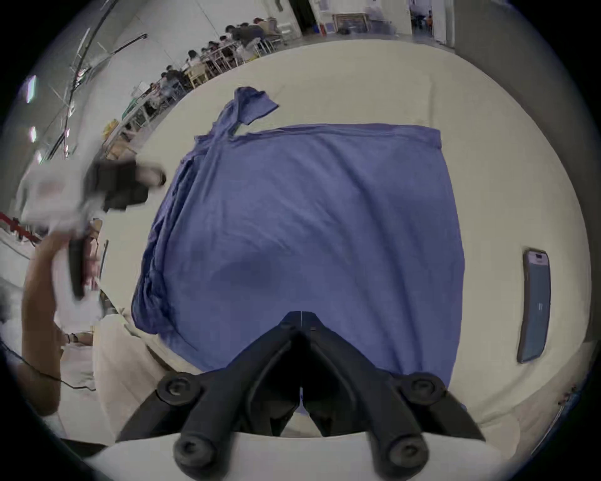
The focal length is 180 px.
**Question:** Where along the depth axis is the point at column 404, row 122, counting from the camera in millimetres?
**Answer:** 220 mm

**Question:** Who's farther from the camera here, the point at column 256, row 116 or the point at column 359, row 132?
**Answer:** The point at column 256, row 116

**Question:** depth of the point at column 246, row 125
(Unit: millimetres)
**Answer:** 329 mm

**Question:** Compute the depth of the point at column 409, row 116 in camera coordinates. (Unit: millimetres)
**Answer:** 222 mm

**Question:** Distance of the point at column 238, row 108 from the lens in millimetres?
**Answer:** 342 mm

